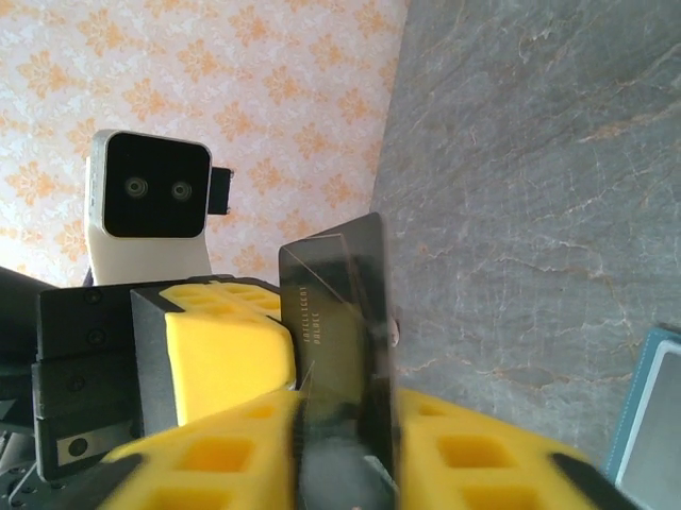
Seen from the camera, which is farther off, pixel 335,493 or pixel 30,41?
Pixel 30,41.

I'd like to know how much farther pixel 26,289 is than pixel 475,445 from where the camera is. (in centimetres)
Depth difference is 13.2 centimetres.

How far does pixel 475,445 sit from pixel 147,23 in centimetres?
Around 67.7 centimetres.

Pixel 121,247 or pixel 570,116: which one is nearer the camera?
It's pixel 121,247.

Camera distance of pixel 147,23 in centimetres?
Pixel 147,23 sits about 57.0 centimetres away.

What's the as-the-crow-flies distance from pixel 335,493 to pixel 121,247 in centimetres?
Best guess: 13.4 centimetres.

